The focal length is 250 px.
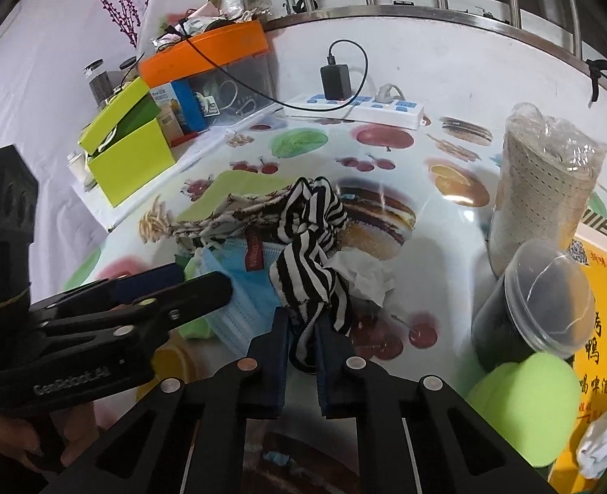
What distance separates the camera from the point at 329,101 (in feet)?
1.284

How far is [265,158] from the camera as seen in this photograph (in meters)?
0.313

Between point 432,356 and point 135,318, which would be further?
point 432,356

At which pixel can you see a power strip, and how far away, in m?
(360, 105), 0.358 m

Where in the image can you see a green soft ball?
(522,402)

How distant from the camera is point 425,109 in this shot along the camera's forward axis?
38.8 centimetres

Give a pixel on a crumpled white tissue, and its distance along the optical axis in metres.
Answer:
(364, 276), 0.137 metres

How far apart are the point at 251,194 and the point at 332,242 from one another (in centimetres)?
9.1

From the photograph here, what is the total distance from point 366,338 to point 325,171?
7.56 inches

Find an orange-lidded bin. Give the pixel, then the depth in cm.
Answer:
(210, 48), 31.2 cm

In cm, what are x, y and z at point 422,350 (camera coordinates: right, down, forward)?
(7.2, 6.2, 12.9)

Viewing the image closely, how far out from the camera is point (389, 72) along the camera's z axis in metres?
0.378

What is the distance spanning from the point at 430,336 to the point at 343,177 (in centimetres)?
18.1

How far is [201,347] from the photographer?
153 mm

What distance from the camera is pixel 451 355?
12.2cm

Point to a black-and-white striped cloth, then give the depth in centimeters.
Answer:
(311, 240), 14.4 centimeters

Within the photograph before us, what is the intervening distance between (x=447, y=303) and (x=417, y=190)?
12.4 cm

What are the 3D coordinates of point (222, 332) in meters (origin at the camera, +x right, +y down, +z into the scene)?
(-0.048, 0.050, 0.137)

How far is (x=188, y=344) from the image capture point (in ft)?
0.510

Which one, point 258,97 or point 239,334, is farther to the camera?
point 258,97

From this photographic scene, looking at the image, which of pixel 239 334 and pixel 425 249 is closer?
pixel 239 334

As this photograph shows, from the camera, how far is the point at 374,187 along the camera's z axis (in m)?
0.239

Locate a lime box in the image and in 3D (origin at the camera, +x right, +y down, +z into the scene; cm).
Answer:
(132, 154), at (-28.0, -15.5, 32.2)
